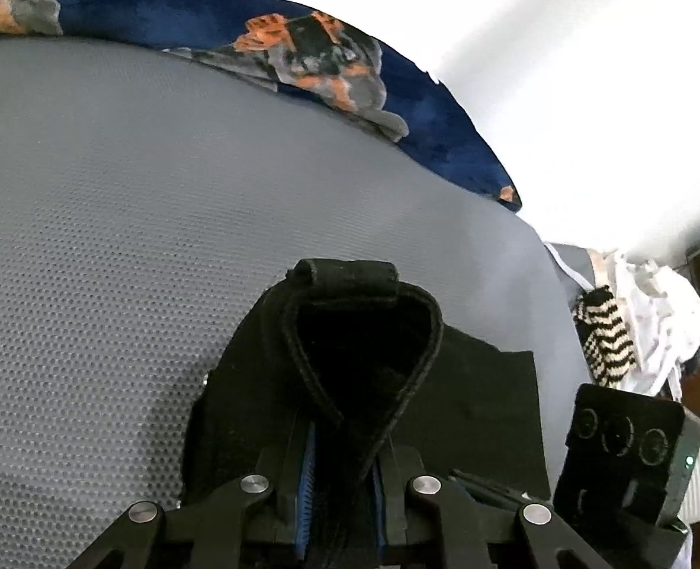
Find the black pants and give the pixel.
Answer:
(366,345)

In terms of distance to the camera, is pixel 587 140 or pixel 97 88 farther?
pixel 587 140

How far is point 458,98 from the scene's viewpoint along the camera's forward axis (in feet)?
1.88

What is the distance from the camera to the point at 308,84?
431 mm

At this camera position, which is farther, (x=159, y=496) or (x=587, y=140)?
(x=587, y=140)

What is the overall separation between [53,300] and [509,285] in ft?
1.91

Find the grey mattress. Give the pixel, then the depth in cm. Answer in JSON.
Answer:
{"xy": [41, 274], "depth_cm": 18.3}

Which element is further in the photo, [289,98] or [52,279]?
[289,98]

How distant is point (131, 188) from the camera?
0.842 feet

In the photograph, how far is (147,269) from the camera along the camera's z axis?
23.5 centimetres

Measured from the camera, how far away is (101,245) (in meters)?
0.22

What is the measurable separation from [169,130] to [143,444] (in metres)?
0.29

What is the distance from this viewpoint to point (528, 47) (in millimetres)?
471

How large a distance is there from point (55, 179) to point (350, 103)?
15.17 inches

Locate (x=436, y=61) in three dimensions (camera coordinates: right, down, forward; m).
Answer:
(0.144, -0.374, 0.510)

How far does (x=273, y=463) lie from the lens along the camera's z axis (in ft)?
0.28

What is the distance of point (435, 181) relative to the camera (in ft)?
1.85

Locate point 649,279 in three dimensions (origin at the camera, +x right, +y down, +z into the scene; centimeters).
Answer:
(106.9, -4.9, 96.7)

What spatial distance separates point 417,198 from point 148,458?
1.474ft
